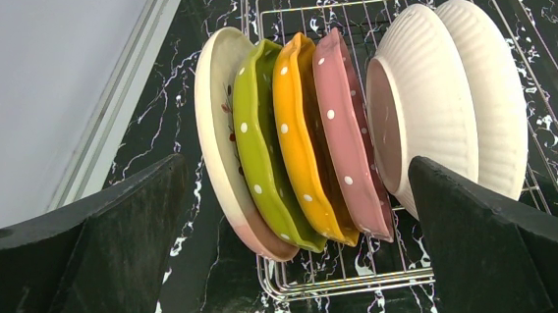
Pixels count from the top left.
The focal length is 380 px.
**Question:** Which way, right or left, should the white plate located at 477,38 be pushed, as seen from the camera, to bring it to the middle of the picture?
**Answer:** Left.

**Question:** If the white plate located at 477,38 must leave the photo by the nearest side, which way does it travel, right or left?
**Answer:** Right.

